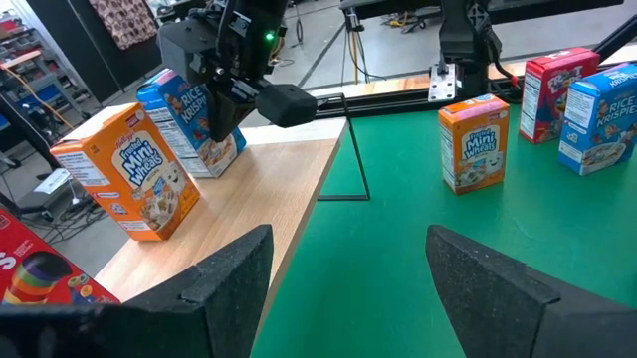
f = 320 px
the blue cereal box at [600, 125] horizontal offset from tool tip (centimetres; use signs: + is left)	-32.3
the orange box at [113, 153] camera range (centimetres)	27.8
fingertip approach offset of the blue cereal box at [600, 125] (centimetres)	28.7
the orange box at [113, 153] L-R distance from jaws (centimetres; positive means left)	+19.1
